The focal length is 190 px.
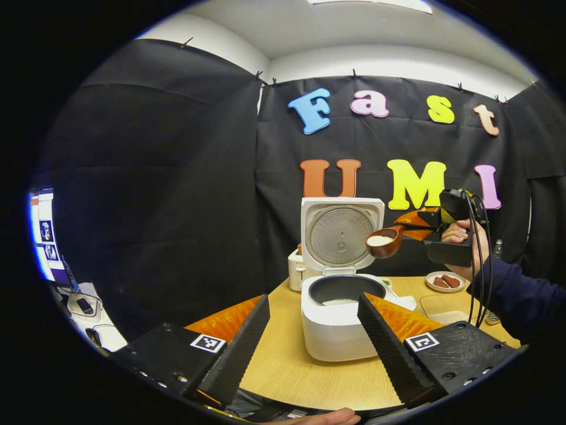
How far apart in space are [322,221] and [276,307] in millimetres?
361

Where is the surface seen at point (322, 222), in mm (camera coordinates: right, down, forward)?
(97, 27, 458)

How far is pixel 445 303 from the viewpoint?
1.247 ft

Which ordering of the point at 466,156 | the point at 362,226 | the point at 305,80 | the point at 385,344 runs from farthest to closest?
the point at 305,80 > the point at 466,156 > the point at 362,226 > the point at 385,344

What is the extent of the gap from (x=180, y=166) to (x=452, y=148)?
134.8 cm

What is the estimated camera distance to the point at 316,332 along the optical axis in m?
0.246

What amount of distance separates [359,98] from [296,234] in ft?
3.128

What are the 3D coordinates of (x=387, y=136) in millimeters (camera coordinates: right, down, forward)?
(527, -464, 800)

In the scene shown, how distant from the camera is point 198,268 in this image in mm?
761

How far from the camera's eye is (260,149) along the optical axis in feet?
3.294

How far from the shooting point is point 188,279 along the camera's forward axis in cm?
71.9

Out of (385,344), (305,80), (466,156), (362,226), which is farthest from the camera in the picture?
(305,80)

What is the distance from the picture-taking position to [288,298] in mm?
604

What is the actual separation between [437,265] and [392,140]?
787mm

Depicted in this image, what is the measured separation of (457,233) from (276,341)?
0.472m

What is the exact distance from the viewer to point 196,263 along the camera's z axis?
29.65 inches

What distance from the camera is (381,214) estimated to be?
1.414 ft

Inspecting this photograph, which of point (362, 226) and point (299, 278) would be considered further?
point (299, 278)

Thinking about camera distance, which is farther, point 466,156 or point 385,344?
point 466,156

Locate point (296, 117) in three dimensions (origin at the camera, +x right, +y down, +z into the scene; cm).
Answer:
(5.2, -63.5, 97.7)

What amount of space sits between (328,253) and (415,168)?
2.352 feet

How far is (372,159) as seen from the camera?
839 mm
